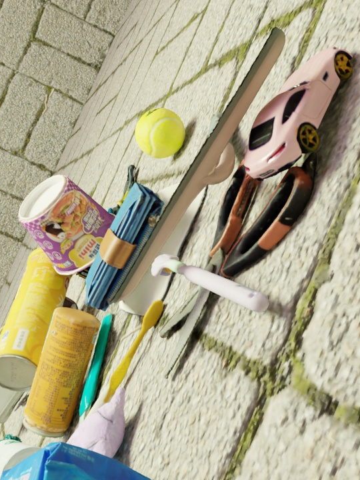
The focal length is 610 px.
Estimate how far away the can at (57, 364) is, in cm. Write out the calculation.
Edge pixels: (79, 309), (42, 436)
Real size across the view ≈ 15.7 cm
Size in pixels = √((79 - 42)² + (436 - 309)²) = 132 px
Depth = focal length · real size / size in pixels = 610 · 15.7 / 132 = 72.6 cm
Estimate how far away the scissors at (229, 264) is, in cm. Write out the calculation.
Edge pixels: (316, 166), (167, 366)
Real size across the view ≈ 20.4 cm
Size in pixels = √((316 - 167)² + (366 - 166)²) = 249 px
Depth = focal length · real size / size in pixels = 610 · 20.4 / 249 = 50.0 cm
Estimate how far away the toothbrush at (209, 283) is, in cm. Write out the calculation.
Edge pixels: (152, 262), (269, 303)
Real size across the view ≈ 9.6 cm
Size in pixels = √((269 - 152)² + (303 - 262)²) = 124 px
Depth = focal length · real size / size in pixels = 610 · 9.6 / 124 = 47.2 cm
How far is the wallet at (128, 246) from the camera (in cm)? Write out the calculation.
Edge pixels: (151, 190), (88, 306)
Real size across the view ≈ 14.3 cm
Size in pixels = √((151 - 88)² + (306 - 190)²) = 132 px
Depth = focal length · real size / size in pixels = 610 · 14.3 / 132 = 66.1 cm
